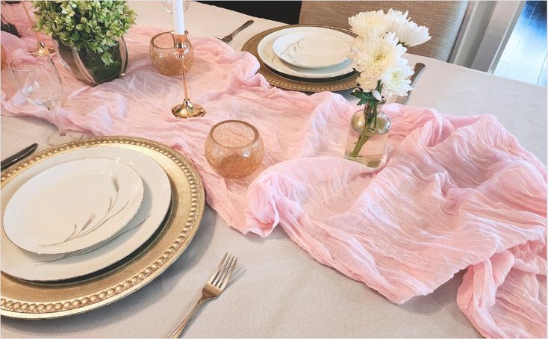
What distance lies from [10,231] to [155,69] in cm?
55

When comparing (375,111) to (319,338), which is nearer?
(319,338)

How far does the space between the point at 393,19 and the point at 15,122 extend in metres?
0.75

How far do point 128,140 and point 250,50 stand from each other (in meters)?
0.44

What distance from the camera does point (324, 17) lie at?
1.36 metres

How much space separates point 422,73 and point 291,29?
376 millimetres

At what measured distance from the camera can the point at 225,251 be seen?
1.89 ft

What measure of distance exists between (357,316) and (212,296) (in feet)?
0.63

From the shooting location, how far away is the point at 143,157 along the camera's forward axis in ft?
2.15

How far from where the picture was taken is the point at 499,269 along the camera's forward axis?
20.1 inches

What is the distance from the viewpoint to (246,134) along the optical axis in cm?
68

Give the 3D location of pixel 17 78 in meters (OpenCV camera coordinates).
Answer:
(-0.46, -0.16, 0.70)

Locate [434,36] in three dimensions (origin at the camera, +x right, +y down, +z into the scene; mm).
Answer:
(506, -419, 1227)

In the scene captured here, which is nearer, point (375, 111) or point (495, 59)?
point (375, 111)

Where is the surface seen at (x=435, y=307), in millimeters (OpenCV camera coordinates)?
(211, 180, 507)

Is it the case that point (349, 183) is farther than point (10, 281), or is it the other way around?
point (349, 183)

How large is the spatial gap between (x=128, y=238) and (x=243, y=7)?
7.45 feet

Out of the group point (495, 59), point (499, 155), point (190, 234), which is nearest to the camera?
point (190, 234)

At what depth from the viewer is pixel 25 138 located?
76 cm

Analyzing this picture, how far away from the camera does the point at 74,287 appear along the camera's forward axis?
496 mm

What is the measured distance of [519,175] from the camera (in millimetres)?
607

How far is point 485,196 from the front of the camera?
2.01ft

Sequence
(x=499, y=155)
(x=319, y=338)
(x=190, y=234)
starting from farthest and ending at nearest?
(x=499, y=155)
(x=190, y=234)
(x=319, y=338)
